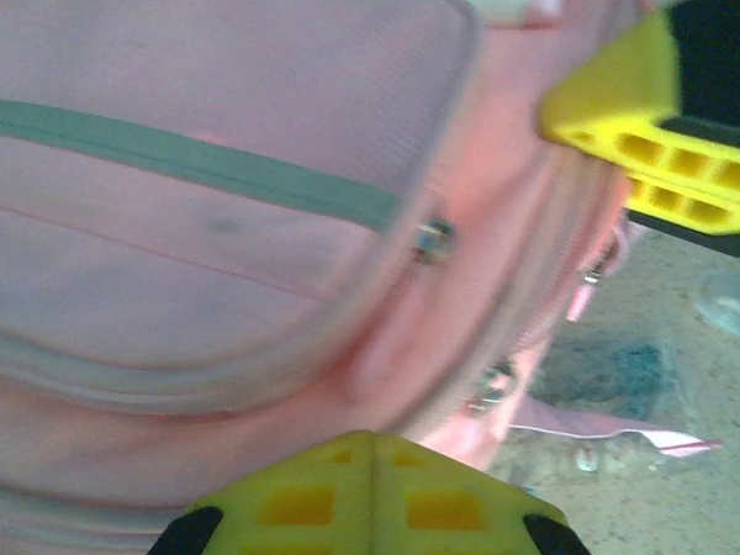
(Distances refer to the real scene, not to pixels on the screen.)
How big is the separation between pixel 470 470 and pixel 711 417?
11.85 inches

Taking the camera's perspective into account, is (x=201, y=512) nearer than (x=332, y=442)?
Yes

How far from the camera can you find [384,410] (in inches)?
4.35

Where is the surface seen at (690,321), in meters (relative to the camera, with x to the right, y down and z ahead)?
(0.212, 0.029, 0.317)

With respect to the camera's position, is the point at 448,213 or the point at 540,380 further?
the point at 540,380

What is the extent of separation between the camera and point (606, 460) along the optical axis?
27.0 centimetres

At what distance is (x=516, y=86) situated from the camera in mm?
148

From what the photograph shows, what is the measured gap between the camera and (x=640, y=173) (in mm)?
133

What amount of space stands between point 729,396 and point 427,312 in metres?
0.292

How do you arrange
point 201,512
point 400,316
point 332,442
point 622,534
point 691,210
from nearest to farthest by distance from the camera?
point 201,512, point 332,442, point 400,316, point 691,210, point 622,534

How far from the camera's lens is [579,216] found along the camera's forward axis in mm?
131

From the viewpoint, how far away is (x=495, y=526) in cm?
6.0

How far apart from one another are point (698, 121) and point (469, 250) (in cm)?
5.9

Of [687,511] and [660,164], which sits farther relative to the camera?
[687,511]

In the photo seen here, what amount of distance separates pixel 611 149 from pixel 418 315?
2.77 inches

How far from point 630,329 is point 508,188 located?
220 millimetres

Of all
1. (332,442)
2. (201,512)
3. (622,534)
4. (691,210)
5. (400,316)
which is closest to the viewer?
(201,512)

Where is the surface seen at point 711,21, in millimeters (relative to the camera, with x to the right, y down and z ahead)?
(84, -63, 118)

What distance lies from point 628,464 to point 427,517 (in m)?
0.254

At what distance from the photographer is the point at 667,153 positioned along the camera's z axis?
0.409 feet

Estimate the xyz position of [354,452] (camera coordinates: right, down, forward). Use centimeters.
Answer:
(-0.3, 3.0, 8.1)

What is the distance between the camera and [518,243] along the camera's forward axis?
12.6 cm

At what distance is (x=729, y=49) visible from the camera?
4.49 inches
